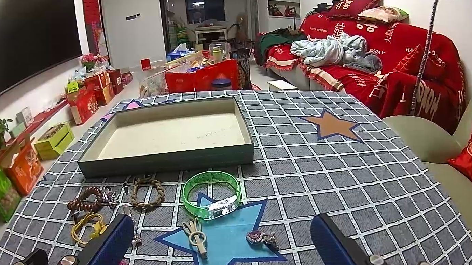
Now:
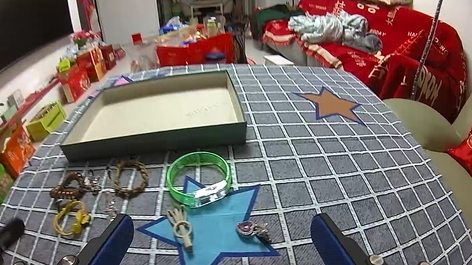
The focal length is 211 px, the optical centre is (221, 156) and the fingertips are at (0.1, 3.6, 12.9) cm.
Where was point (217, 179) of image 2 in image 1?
[228, 195]
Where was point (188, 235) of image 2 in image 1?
[202, 243]
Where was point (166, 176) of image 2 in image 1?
[181, 193]
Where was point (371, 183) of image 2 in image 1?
[370, 195]
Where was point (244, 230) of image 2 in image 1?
[253, 238]
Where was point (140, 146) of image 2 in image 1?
[155, 165]
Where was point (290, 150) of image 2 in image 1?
[294, 168]
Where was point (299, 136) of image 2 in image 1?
[302, 155]
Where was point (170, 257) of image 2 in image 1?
[185, 263]
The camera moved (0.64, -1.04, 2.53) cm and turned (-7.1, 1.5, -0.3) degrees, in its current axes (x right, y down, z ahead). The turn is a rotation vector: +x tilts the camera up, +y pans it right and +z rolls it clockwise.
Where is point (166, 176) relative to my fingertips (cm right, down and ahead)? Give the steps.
In image 1: (181, 193)
Lens distortion: small
Corrected for the turn = (181, 193) rotated by (7.1, -1.5, 0.3) degrees = (176, 166)
Parallax in x = 176 - 166 = 10 px
Pixels from centre = 176 - 221 = -45 px
Depth = (focal length · move right - pixels from centre · move ahead) / parallax = (211 · 0.64 - (-45) · 2.53) / 10 = (135.04 - (-113.85)) / 10 = 248.89 / 10 = 24.9 cm
Right of the camera ≈ -6.6 cm
Down from the camera ≈ 2.5 cm
From the fingertips = (right, down, depth) - fingertips = (-6.6, 2.5, 24.9) - (0.1, 3.6, 12.9) = (-6.7, -1.1, 12.0) cm
Between the fingers? no
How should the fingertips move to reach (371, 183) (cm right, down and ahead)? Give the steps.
In image 1: (370, 195)
Lens distortion: too large to triangulate
Depth by eye ≈ 22.1 cm
Right of the camera ≈ 19.6 cm
Down from the camera ≈ 3.5 cm
From the fingertips = (right, down, depth) - fingertips = (19.6, 3.5, 22.1) - (0.1, 3.6, 12.9) = (19.5, -0.1, 9.2) cm
Between the fingers? no
